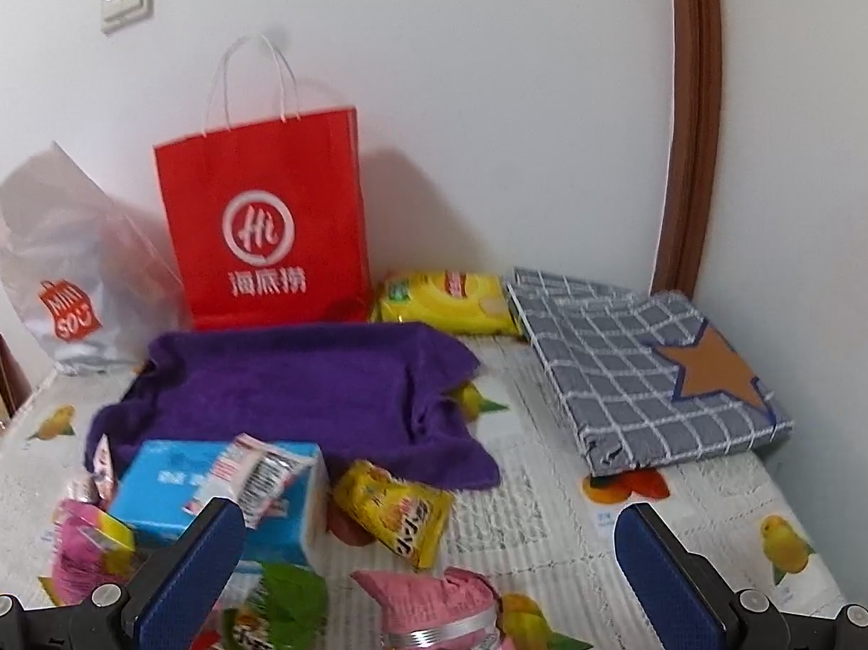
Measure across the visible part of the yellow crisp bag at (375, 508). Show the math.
Physical size ≈ 8.5 cm
Opposite edges: (332, 492), (441, 533)
Size in pixels = sqrt((441 - 332)^2 + (533 - 492)^2) = 116 px
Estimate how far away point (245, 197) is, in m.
0.41
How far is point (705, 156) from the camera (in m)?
0.48
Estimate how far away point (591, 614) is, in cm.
24.7
